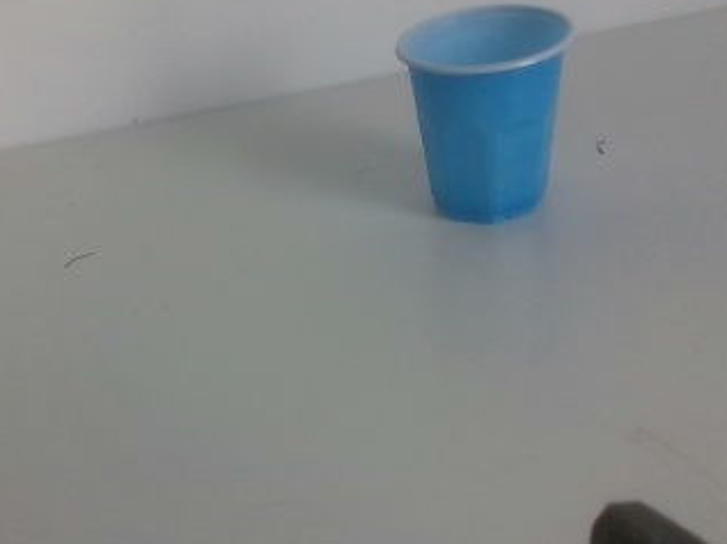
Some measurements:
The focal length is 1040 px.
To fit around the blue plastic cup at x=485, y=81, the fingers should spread 5.7 centimetres.
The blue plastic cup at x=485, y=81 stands 7.7 centimetres high.
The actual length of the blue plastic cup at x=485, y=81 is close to 9.4 centimetres.
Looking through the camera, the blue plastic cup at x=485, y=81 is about 41.3 centimetres away.
